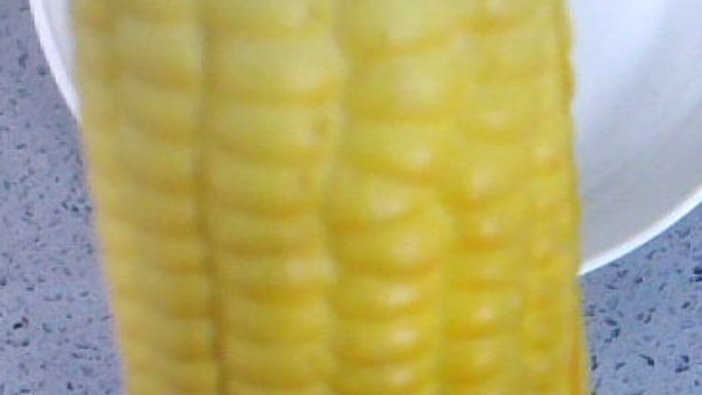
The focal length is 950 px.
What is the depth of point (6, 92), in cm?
26.4
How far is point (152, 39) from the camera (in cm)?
7.2
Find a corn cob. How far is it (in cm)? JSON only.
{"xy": [325, 71], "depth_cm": 7.1}
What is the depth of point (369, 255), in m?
0.077
